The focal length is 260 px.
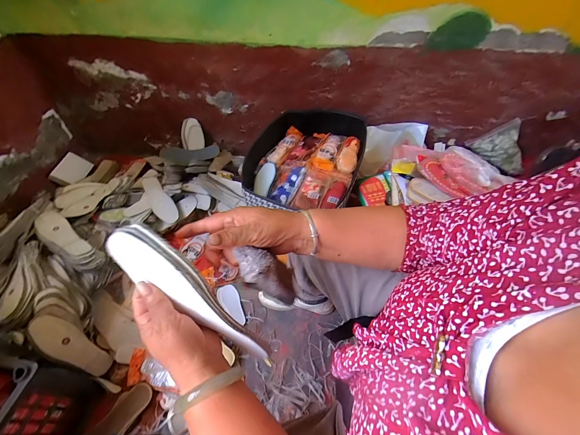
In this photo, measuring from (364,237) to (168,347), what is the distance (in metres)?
0.260

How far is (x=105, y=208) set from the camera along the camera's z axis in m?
0.901

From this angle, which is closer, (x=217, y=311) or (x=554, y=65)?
(x=217, y=311)

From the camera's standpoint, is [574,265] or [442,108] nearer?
[574,265]

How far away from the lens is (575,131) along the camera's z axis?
116.6cm

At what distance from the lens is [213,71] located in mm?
1033

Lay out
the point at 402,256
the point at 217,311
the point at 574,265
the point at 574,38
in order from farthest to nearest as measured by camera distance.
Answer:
the point at 574,38 → the point at 402,256 → the point at 217,311 → the point at 574,265

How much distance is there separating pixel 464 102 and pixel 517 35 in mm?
252

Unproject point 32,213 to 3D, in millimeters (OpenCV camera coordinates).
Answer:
(-777, -11, 780)

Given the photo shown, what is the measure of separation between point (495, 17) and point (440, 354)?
44.99 inches

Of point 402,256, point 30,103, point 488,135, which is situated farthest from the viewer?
point 488,135

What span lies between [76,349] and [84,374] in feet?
0.224

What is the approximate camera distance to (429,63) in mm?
983

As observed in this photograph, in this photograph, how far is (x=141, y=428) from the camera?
63.4 cm

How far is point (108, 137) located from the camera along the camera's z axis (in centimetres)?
128.2

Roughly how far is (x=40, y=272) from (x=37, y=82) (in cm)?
87.5

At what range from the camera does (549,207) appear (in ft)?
0.649

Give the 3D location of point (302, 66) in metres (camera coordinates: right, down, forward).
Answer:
(0.049, -0.596, 1.017)

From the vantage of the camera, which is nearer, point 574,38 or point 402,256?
point 402,256

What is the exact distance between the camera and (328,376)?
71.8 cm

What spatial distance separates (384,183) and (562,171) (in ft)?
1.865

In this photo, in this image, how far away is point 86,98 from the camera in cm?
113.7

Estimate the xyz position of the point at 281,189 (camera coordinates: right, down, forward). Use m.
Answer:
(-0.027, -0.089, 0.831)
